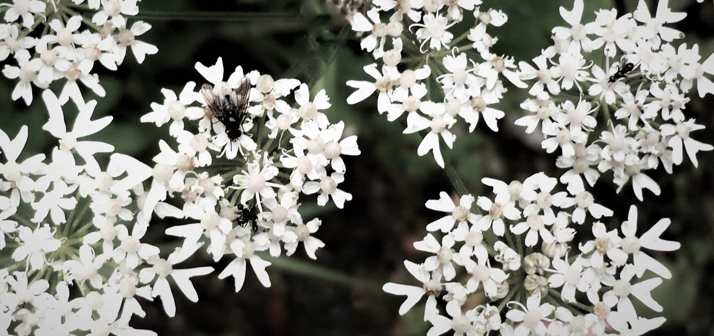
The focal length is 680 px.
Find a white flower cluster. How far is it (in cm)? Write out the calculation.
Location: (248, 168)
Edge pixels: (182, 255), (321, 91)
Apparent size = sqrt((321 - 182)^2 + (255 - 91)^2) = 215 px
True size ≈ 2.8 cm
Depth = focal length * true size / apparent size = 680 * 2.8 / 215 = 8.9 cm
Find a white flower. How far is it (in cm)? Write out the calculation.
Location: (77, 130)
Edge pixels: (43, 92), (100, 170)
Apparent size = sqrt((100 - 43)^2 + (170 - 92)^2) = 97 px
True size ≈ 1.3 cm
Depth = focal length * true size / apparent size = 680 * 1.3 / 97 = 9.1 cm
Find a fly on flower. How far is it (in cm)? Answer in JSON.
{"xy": [229, 106], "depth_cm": 8.7}
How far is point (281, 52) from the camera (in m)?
0.116
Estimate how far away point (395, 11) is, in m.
0.094
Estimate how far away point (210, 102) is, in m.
0.088
